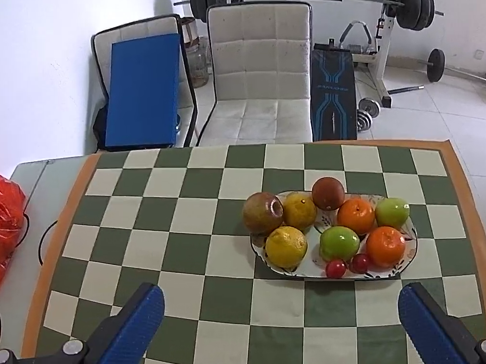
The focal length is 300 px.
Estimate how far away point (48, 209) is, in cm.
52.9
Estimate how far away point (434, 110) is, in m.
1.845
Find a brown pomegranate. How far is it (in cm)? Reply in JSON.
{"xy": [261, 212], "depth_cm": 42.8}
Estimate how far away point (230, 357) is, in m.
0.377
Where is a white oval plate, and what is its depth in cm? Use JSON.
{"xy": [410, 253], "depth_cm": 43.9}
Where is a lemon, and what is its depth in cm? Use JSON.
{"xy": [287, 247], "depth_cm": 41.0}
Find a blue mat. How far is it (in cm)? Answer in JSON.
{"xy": [143, 94], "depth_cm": 96.3}
